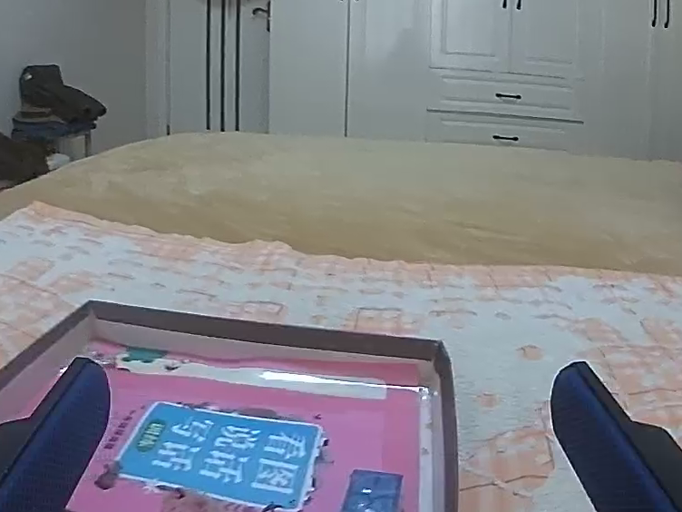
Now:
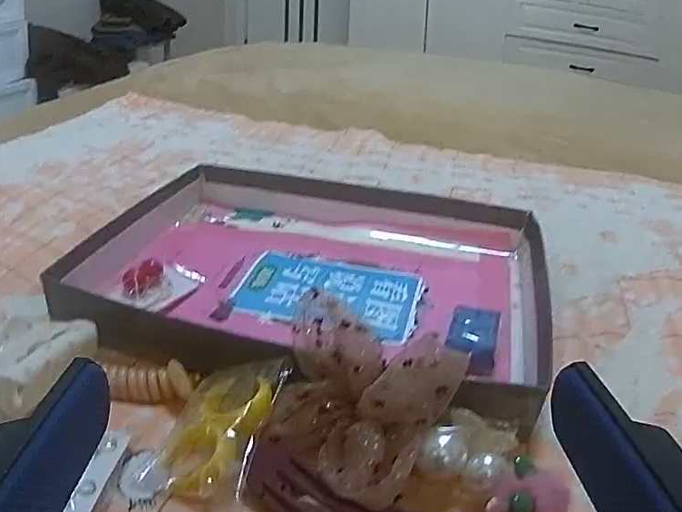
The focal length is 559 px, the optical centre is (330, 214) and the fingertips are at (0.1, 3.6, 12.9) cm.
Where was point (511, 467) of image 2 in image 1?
out of view
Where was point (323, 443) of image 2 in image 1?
out of view
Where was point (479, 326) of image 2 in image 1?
[377, 495]
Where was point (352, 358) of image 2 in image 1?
out of view
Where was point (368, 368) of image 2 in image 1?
out of view
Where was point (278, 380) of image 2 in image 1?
out of view
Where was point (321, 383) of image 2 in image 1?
out of view
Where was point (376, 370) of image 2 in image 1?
out of view
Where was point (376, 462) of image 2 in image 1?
out of view
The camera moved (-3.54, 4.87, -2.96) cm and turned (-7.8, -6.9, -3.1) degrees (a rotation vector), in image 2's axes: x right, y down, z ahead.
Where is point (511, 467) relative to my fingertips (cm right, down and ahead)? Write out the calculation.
In image 1: out of view, so can't triangulate
Depth ≈ 21.2 cm
Right of the camera ≈ 7.7 cm
Down from the camera ≈ 10.8 cm
Offset = (right, down, depth) - fingertips = (7.7, 10.8, 21.2) - (0.1, 3.6, 12.9) = (7.6, 7.2, 8.3) cm
If I closed now, would that point be between the fingertips? no
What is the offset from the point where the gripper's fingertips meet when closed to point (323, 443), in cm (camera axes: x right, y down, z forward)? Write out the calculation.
In image 1: out of view, so can't triangulate
Depth ≈ 23.9 cm
Right of the camera ≈ -0.3 cm
Down from the camera ≈ 10.4 cm
Offset = (right, down, depth) - fingertips = (-0.3, 10.4, 23.9) - (0.1, 3.6, 12.9) = (-0.4, 6.8, 11.0) cm
If I closed now, would that point be between the fingertips? no
